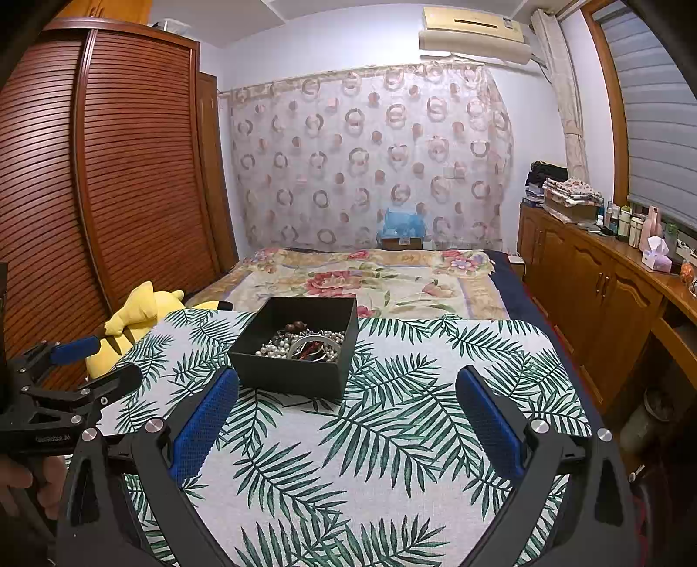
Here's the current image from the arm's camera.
Give me the depth of the box at (292, 375). Round it. Answer in a sentence.
Answer: In this image, the depth of the box at (292, 375) is roughly 0.3 metres.
I need to know if the spot at (365, 158) is closer than 4 metres to the camera. Reply YES or NO.
Answer: YES
Are the camera and the spot at (546, 391) less than 0.5 metres apart? Reply YES or NO.
Answer: YES
I'd like the distance from the camera to the spot at (321, 82). Round it. Answer in a sentence.
Answer: The spot at (321, 82) appears at a camera distance of 1.6 metres.
In this picture, how far from the camera is the spot at (379, 179)? Round it. Answer in a sentence.
Answer: The distance from the camera to the spot at (379, 179) comes out to 2.0 metres.
What is the distance between the spot at (505, 116) and the box at (292, 375), measured point to point? Round it. Answer in a sentence.
Answer: As the crow flies, the spot at (505, 116) to the box at (292, 375) is 2.3 metres.
